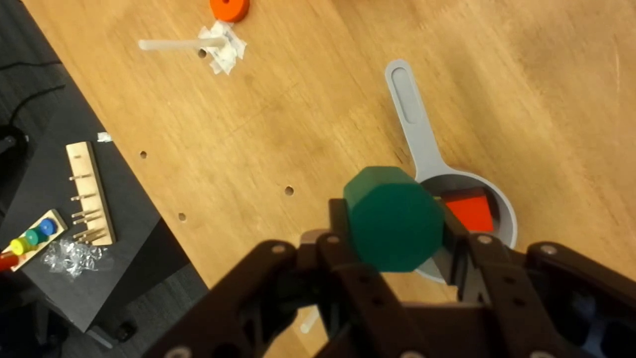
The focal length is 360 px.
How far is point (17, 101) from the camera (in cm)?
141.8
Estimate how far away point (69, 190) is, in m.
0.76
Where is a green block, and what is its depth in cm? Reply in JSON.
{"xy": [393, 226], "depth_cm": 14.1}
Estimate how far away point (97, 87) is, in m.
0.40
